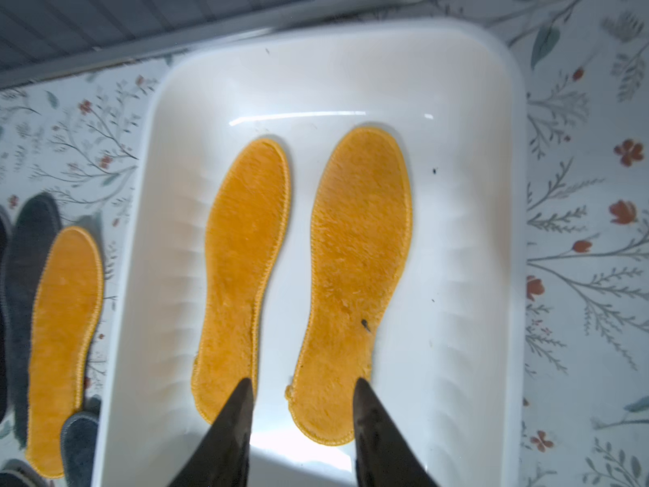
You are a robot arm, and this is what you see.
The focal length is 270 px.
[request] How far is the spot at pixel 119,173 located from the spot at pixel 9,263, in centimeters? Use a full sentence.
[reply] The distance separating the spot at pixel 119,173 and the spot at pixel 9,263 is roughly 16.7 centimeters.
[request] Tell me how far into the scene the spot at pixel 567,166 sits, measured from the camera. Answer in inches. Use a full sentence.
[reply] The z-distance from the camera to the spot at pixel 567,166 is 8.1 inches.
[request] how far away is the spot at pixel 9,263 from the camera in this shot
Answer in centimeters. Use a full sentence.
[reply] The distance from the camera to the spot at pixel 9,263 is 28.7 centimeters.
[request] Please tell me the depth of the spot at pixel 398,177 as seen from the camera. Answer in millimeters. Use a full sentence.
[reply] In this image, the depth of the spot at pixel 398,177 is roughly 215 millimeters.
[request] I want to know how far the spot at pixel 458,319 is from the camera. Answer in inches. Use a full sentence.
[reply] The spot at pixel 458,319 lies at roughly 8.0 inches from the camera.
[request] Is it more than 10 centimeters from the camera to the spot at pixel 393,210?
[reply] Yep
